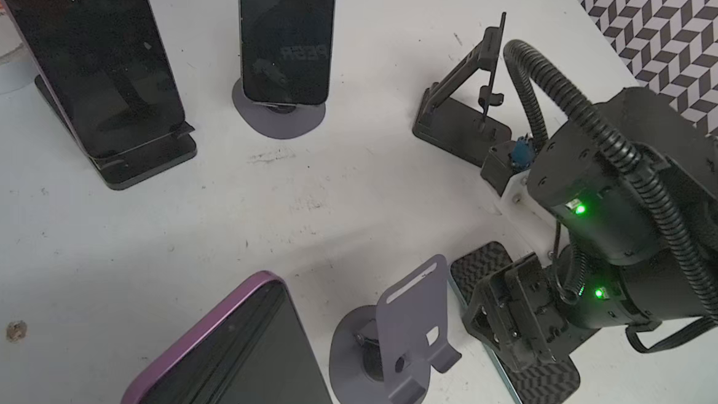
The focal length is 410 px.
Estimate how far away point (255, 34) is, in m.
0.324
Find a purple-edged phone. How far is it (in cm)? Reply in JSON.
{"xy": [235, 381], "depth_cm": 17.9}
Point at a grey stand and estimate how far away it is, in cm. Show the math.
Pixel: (275, 125)
Edges: (233, 101), (315, 126)
Apparent size = sqrt((315 - 233)^2 + (126 - 101)^2) = 86 px
Actual size: about 8.0 cm
Depth = focal length * actual size / apparent size = 410 * 8.0 / 86 = 38.1 cm
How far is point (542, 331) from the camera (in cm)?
26.9
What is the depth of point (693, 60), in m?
0.656
